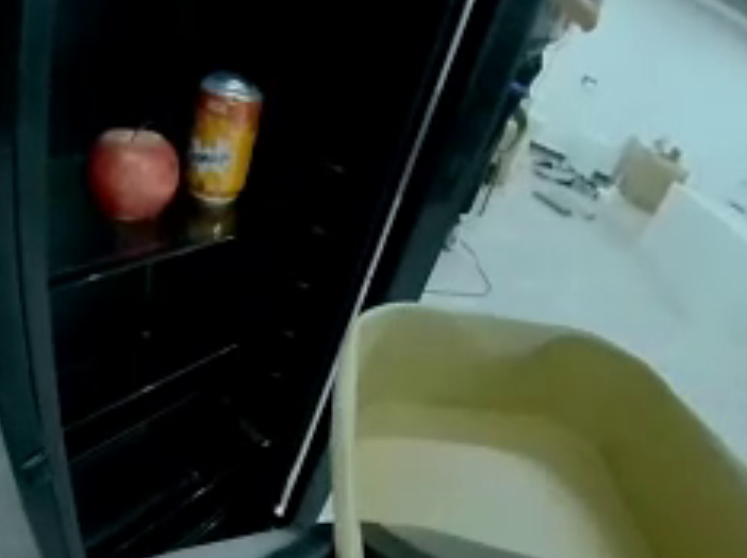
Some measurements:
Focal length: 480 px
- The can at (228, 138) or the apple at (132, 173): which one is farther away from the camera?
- the can
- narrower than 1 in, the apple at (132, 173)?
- no
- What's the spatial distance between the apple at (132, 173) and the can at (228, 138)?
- about 4.2 in
